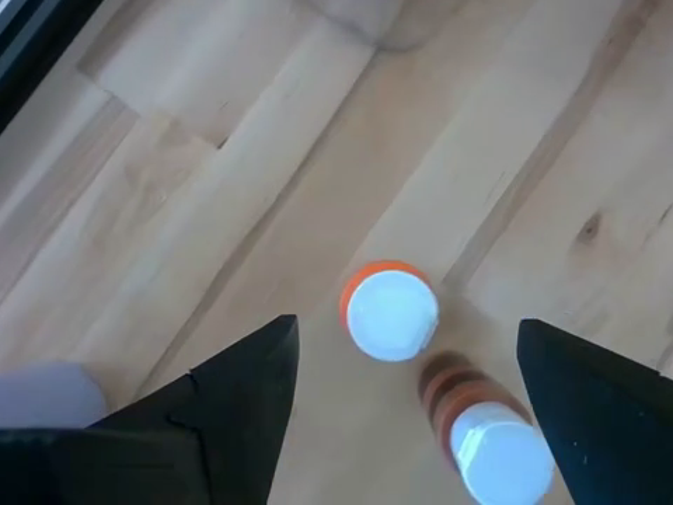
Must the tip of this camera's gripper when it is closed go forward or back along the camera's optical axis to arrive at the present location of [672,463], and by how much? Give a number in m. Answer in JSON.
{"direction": "back", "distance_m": 0.052}

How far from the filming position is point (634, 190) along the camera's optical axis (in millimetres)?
224

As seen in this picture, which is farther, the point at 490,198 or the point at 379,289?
the point at 490,198

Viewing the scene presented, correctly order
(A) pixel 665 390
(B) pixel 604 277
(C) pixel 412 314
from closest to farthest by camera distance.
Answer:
1. (A) pixel 665 390
2. (C) pixel 412 314
3. (B) pixel 604 277

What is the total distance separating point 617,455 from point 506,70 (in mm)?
211

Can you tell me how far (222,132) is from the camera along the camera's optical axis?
9.34 inches

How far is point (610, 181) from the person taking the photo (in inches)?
8.85

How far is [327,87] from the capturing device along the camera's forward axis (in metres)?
0.235

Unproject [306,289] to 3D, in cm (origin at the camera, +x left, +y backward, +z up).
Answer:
(1.5, -23.2, -1.9)

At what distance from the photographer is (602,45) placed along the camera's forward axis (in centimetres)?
22.8

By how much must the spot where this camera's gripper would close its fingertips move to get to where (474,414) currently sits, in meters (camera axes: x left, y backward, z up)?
(-0.026, -0.034, -0.032)

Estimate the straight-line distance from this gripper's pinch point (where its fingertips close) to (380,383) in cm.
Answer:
12.8

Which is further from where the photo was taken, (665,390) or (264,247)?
(264,247)

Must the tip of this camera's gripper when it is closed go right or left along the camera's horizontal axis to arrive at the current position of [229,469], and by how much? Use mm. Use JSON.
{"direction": "left", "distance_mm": 34}

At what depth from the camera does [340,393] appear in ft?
0.749

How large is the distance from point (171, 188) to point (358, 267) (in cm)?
10.3

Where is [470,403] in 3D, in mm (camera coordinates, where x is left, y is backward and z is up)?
(-46, -151, -51)

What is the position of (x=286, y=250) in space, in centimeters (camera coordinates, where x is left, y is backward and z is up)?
(2.5, -23.3, 0.1)

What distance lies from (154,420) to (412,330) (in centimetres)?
8.3

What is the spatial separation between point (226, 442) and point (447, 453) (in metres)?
0.103

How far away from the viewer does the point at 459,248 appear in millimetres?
228

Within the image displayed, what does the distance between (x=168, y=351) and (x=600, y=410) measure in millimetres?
208

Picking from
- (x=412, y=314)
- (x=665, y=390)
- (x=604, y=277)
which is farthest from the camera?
(x=604, y=277)

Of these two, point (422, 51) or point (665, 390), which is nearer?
point (665, 390)

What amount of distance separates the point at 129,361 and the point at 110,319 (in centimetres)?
2.3

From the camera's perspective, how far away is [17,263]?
0.240 metres

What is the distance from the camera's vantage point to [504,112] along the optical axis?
230 millimetres
